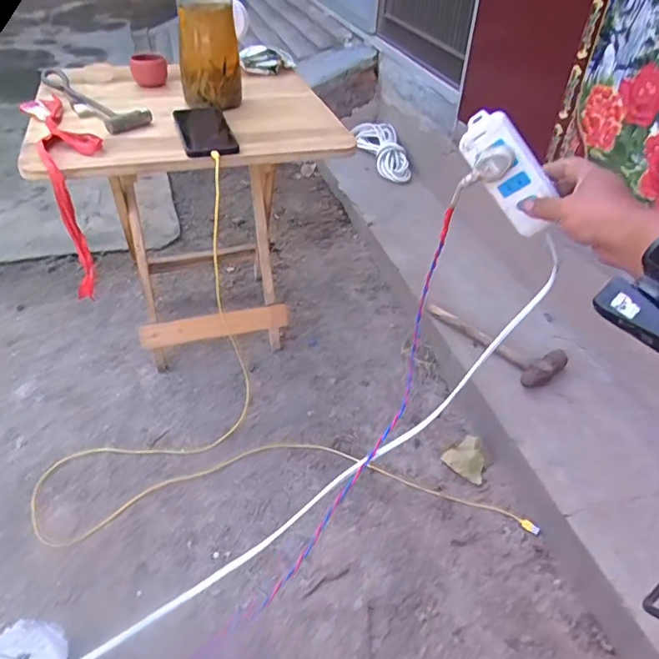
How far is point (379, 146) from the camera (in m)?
1.79
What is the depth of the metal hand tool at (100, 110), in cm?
90.2
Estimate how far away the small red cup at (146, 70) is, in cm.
100.0
